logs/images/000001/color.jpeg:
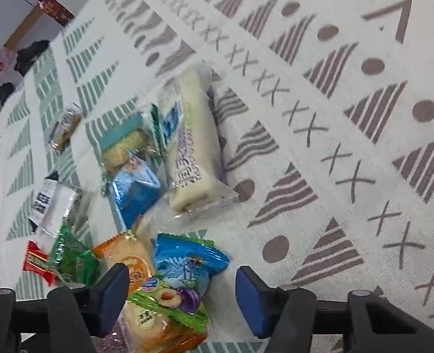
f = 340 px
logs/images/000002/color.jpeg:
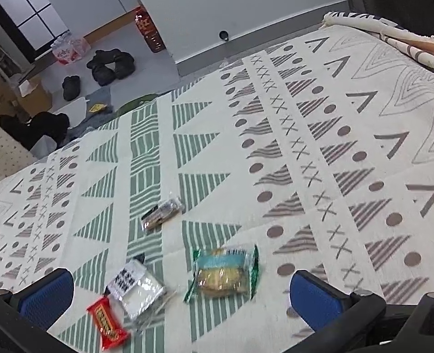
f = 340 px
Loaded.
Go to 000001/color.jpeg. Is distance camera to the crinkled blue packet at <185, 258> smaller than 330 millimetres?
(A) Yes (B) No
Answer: (A) Yes
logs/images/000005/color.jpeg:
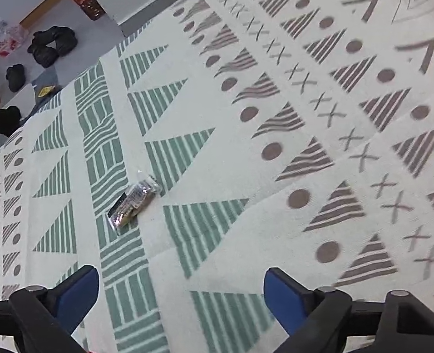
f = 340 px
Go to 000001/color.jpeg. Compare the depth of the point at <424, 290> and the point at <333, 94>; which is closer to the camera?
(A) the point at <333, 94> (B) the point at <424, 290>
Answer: (B) the point at <424, 290>
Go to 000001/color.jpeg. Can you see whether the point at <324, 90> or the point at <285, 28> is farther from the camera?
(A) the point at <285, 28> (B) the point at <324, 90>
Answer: (A) the point at <285, 28>
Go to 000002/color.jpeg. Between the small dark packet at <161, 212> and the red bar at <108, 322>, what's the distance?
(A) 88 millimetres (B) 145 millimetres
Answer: (B) 145 millimetres
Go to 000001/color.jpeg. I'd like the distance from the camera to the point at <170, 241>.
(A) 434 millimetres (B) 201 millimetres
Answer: (B) 201 millimetres
